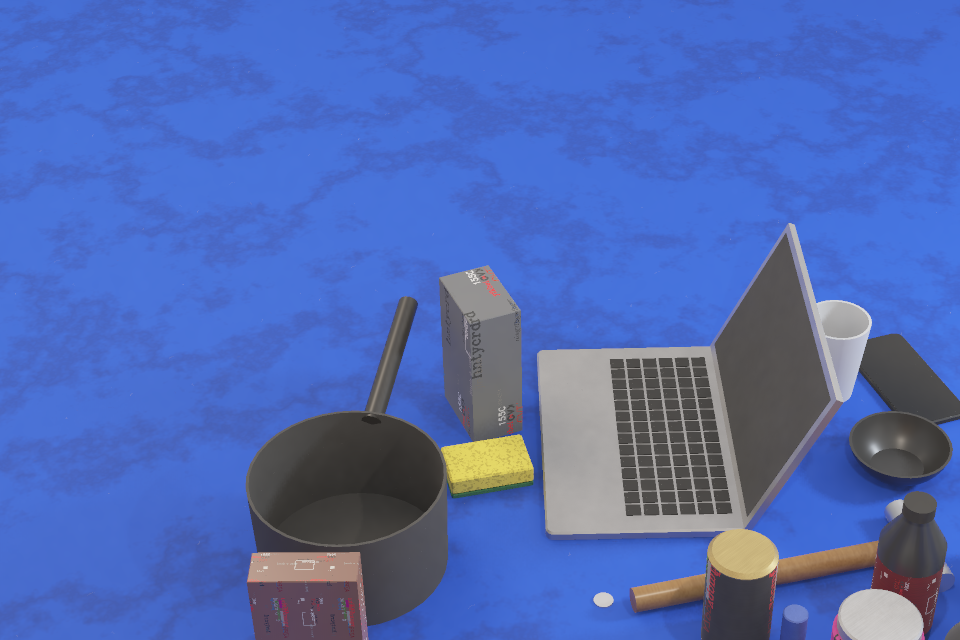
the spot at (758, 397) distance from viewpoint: 1.81 metres
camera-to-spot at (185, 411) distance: 1.94 metres
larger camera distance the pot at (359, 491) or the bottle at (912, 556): the pot
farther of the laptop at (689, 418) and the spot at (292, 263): the spot at (292, 263)
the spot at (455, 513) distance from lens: 1.79 metres
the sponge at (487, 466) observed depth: 1.81 metres
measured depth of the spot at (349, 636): 1.53 metres
